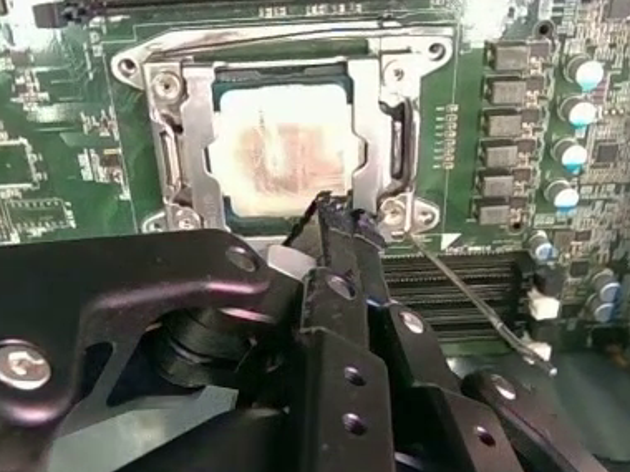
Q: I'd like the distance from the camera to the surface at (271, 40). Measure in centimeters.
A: 19.8 centimeters
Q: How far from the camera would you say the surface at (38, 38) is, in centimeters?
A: 19.7 centimeters
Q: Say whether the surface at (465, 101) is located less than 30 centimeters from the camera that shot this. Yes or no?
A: yes
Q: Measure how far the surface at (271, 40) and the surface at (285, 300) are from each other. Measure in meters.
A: 0.106 meters
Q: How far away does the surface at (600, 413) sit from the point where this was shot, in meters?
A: 0.233 meters
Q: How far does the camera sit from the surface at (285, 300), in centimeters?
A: 11.8 centimeters
